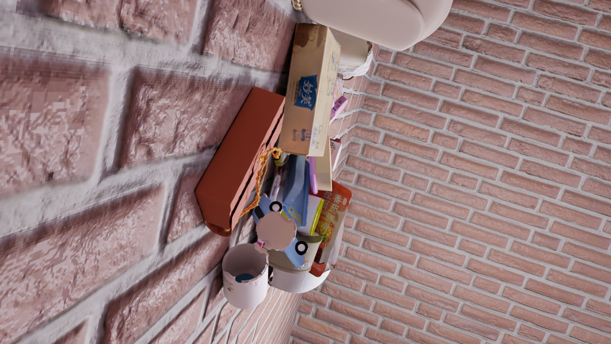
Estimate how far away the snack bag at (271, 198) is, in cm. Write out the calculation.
Edges: (280, 166), (260, 245)
Actual size ≈ 16.3 cm
Size in pixels = √((280 − 260)² + (245 − 166)²) = 81 px
Focal length ≈ 440 px
Depth = focal length × actual size ÷ size in pixels = 440 × 16.3 ÷ 81 = 88.5 cm
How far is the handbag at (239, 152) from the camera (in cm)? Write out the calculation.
Edges: (277, 93), (207, 226)
Actual size ≈ 19.8 cm
Size in pixels = √((277 − 207)² + (226 − 93)²) = 150 px
Depth = focal length × actual size ÷ size in pixels = 440 × 19.8 ÷ 150 = 58.1 cm
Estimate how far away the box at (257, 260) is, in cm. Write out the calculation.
Edges: (277, 211), (231, 304)
Actual size ≈ 17.6 cm
Size in pixels = √((277 − 231)² + (304 − 211)²) = 104 px
Depth = focal length × actual size ÷ size in pixels = 440 × 17.6 ÷ 104 = 74.5 cm
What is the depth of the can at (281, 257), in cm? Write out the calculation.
Edges: (267, 251), (317, 251)
Actual size ≈ 10.8 cm
Size in pixels = 317 − 267 = 50 px
Depth = focal length × actual size ÷ size in pixels = 440 × 10.8 ÷ 50 = 95.0 cm
